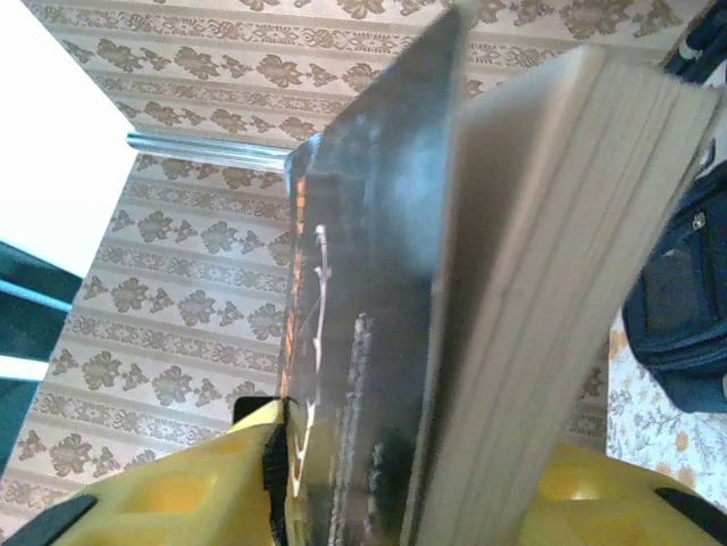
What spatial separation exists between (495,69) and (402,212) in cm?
61.1

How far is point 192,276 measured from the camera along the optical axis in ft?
2.713

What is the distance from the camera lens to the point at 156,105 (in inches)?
31.79

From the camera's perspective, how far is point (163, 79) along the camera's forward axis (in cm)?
73.4

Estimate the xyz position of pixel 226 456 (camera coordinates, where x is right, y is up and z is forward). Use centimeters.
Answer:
(-2.4, -3.1, 7.5)

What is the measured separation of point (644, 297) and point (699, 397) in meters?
0.113

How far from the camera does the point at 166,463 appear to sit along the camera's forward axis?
0.237ft

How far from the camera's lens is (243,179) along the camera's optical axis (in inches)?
34.90

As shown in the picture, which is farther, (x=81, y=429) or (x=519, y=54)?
(x=81, y=429)

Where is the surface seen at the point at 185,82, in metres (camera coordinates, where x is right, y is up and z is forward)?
(-0.302, 0.317, 0.733)

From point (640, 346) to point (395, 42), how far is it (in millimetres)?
472

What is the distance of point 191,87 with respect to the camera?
0.741m

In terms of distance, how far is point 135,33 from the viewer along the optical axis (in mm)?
647

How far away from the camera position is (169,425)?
743mm

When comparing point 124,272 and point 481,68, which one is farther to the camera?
point 124,272

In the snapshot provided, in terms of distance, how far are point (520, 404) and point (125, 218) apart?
96.7 cm

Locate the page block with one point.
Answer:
(409, 479)

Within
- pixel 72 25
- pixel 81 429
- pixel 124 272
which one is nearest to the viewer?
pixel 72 25
